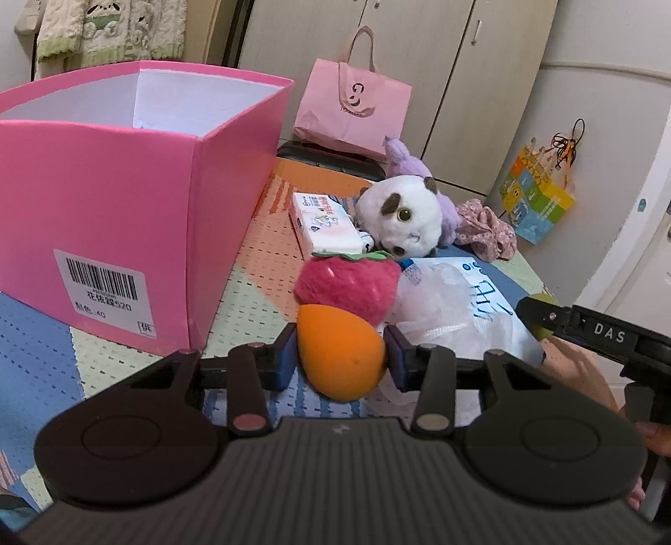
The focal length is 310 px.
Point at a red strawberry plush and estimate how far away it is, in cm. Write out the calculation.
Pixel: (348, 285)
Edges: (302, 268), (395, 296)
Size in pixels = √((395 − 302)² + (296 − 268)²) = 97 px
Physical size ≈ 5.8 cm
Distance = focal length × physical size / size in pixels = 310 × 5.8 / 97 = 18.5 cm
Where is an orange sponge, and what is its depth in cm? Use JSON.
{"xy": [341, 353], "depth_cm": 12.1}
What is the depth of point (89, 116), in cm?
21.6
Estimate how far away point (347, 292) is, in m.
0.173
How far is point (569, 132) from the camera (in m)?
0.744
